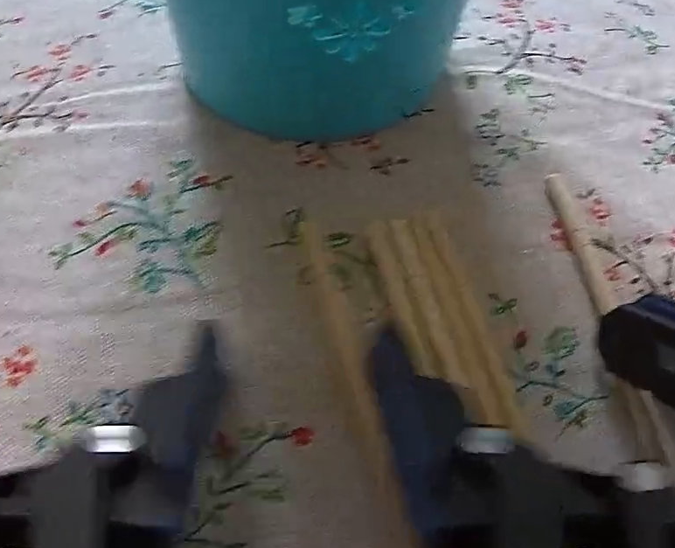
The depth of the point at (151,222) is 14.9 cm.
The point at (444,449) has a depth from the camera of 8.4 cm.
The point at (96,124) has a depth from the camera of 16.7 cm.
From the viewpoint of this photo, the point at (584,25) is 21.5 cm away.
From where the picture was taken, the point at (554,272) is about 14.9 cm away.
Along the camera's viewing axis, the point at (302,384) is 12.8 cm out.
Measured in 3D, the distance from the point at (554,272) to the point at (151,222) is 11.8 cm.
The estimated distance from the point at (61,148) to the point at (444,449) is 15.1 cm.
